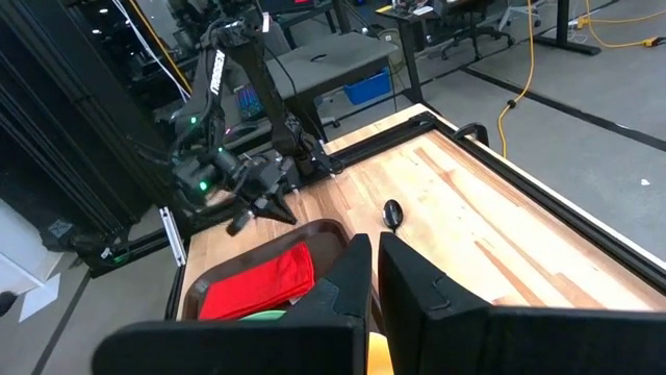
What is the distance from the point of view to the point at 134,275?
97.15 inches

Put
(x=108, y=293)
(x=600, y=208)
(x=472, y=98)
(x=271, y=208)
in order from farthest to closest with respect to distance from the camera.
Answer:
1. (x=472, y=98)
2. (x=108, y=293)
3. (x=600, y=208)
4. (x=271, y=208)

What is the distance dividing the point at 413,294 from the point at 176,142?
0.585 m

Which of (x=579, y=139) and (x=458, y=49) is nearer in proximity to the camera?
(x=579, y=139)

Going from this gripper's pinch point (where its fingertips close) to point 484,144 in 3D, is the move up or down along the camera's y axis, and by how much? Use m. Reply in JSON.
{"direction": "up", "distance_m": 0.124}

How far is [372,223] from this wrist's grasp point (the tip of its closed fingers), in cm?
60.0

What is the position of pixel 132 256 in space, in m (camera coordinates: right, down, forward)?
(-0.572, 0.185, 0.921)

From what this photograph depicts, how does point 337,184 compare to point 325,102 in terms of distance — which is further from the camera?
point 325,102

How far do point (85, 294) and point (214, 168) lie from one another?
2.669 metres

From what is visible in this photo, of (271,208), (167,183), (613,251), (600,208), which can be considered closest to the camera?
(613,251)

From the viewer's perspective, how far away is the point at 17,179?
2.375 m

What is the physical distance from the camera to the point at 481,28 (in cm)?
357.5

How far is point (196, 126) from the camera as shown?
21.58 inches

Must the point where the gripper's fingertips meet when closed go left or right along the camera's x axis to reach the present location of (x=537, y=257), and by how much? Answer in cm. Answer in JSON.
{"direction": "right", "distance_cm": 29.4}

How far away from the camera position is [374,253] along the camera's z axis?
60.0 cm

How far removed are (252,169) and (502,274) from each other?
0.442 m

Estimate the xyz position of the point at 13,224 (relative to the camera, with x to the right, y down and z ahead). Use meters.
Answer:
(-2.599, 0.276, 2.647)

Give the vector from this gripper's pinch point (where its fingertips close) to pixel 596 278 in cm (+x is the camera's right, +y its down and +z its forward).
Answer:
(34.3, 10.4, 35.0)

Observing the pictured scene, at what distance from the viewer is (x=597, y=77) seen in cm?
244.0

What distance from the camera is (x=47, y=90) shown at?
7.675ft

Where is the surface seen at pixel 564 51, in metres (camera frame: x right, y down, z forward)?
(1.964, -1.208, 2.917)

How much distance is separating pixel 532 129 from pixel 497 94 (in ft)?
2.024

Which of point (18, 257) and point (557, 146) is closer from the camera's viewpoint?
point (557, 146)

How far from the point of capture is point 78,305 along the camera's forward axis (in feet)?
7.875

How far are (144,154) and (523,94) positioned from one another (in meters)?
2.715

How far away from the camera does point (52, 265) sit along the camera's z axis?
2881 millimetres

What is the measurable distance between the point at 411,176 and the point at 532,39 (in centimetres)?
331.1
